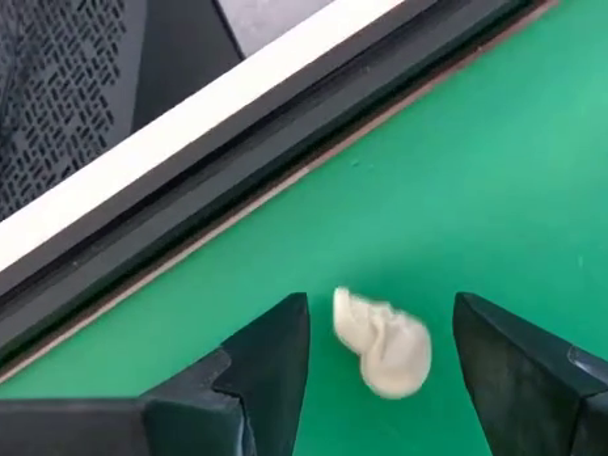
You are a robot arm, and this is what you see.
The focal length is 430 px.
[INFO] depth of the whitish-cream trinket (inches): 5
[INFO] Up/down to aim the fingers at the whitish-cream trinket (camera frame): down
